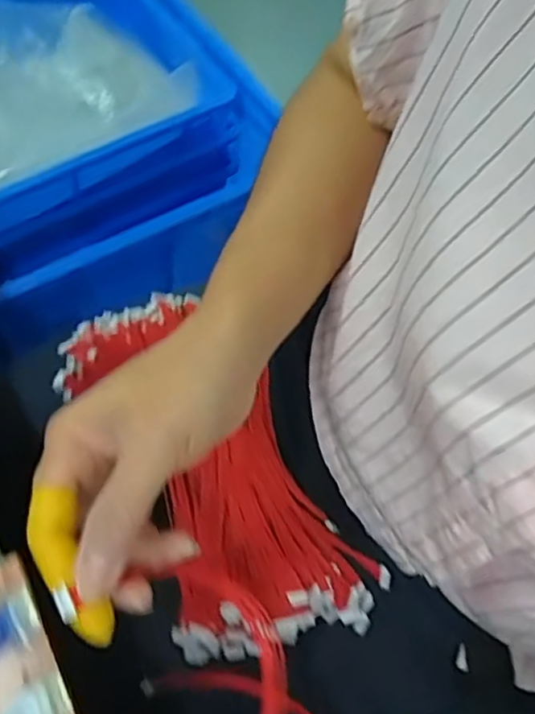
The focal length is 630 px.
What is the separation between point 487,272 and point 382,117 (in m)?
0.162

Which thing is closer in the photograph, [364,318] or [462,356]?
[462,356]

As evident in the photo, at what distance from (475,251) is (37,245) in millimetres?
601

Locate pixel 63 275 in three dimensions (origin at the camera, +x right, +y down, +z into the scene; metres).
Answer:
(-0.218, -0.087, 0.649)

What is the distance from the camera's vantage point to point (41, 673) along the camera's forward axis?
229 millimetres

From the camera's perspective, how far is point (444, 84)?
25.1 cm

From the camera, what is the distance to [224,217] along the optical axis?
0.738 metres

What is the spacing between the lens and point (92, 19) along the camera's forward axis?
77.6 cm

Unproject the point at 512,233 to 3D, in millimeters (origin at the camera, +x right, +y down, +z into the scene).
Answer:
(87, -45, 235)

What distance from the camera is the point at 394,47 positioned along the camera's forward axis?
1.021 ft

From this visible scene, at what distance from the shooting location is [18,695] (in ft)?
0.734

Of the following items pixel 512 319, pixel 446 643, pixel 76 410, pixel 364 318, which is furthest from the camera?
pixel 446 643

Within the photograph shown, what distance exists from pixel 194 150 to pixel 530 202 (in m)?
0.601

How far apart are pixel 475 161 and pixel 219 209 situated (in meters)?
0.505

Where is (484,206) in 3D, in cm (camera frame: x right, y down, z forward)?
(8.0, -5.6, 24.1)

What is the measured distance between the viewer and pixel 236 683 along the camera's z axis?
1.094 feet

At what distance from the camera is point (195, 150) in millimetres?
767

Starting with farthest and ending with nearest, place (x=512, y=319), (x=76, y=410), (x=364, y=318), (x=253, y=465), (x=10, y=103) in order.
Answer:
1. (x=10, y=103)
2. (x=253, y=465)
3. (x=364, y=318)
4. (x=76, y=410)
5. (x=512, y=319)

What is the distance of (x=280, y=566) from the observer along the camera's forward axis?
36.7 centimetres

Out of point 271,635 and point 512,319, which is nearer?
point 512,319

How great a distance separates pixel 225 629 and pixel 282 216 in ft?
0.784

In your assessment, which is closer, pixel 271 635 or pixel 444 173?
pixel 444 173

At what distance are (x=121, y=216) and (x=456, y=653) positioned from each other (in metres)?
0.612
